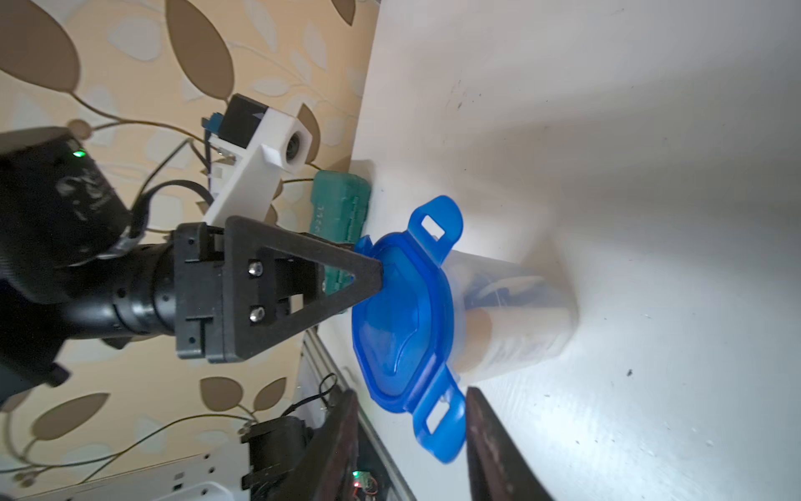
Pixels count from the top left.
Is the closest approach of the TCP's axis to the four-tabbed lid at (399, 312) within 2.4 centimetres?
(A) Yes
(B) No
A
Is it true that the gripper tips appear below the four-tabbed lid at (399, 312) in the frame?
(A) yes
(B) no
A
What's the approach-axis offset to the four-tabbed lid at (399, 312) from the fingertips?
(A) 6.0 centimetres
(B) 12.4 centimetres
A
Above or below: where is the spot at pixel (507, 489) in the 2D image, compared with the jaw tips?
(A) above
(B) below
B
